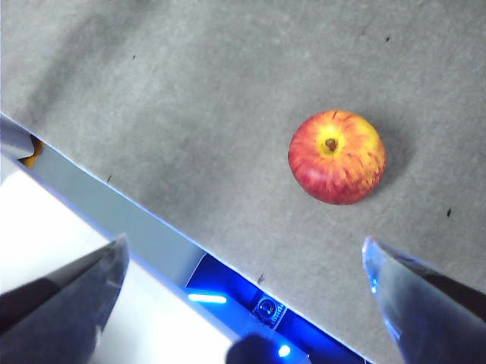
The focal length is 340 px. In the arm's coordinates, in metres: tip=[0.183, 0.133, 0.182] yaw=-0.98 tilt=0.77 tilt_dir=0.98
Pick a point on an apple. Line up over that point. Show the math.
Apple: pixel (336, 157)
Going straight down, the gripper lands at: (318, 275)
Gap right in the image ≈ 0.028 m
Gap up in the image ≈ 0.078 m
Image right, in the arm's axes = (cos(yaw), sin(yaw)) = (cos(-0.98), sin(-0.98)) = (0.557, -0.830)
Image up, in the arm's axes = (-sin(yaw), cos(yaw)) = (0.830, 0.557)
Move = gap right · image right + gap up · image up = 0.028 · (0.557, -0.830) + 0.078 · (0.830, 0.557) = (0.080, 0.020) m
New position = tip + move = (0.183, 0.133) + (0.080, 0.020) = (0.263, 0.153) m
Distance to move = √(0.080² + 0.020²) = 0.082 m
Lined up already (within 0.02 m)? 0.082 ≥ 0.02, so no
